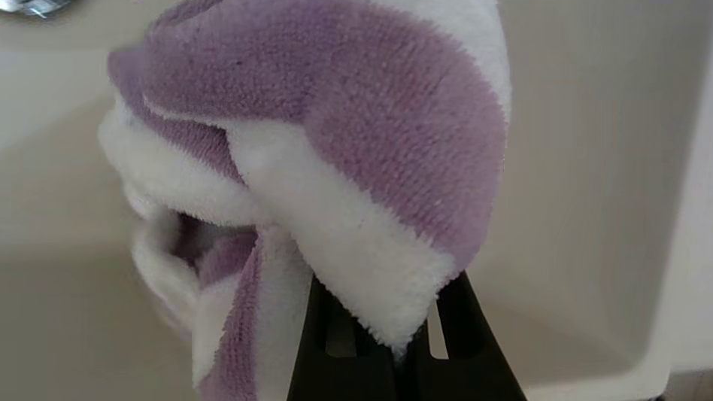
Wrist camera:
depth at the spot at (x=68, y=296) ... 10.0 inches.
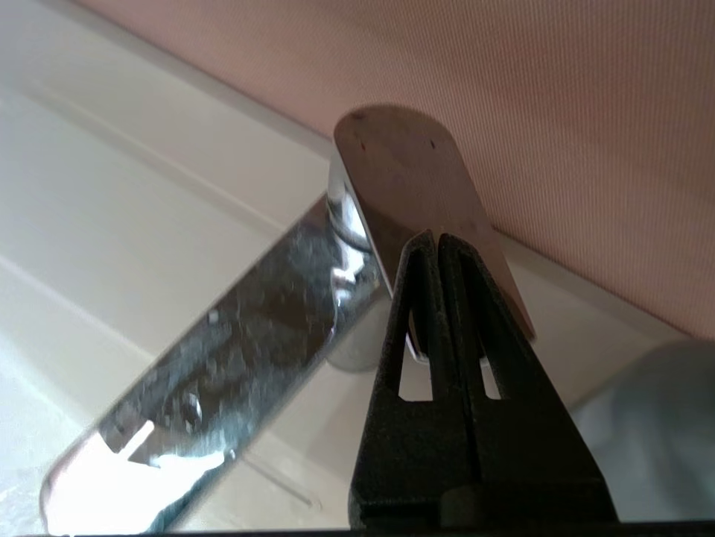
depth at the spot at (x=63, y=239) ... 12.7 inches.
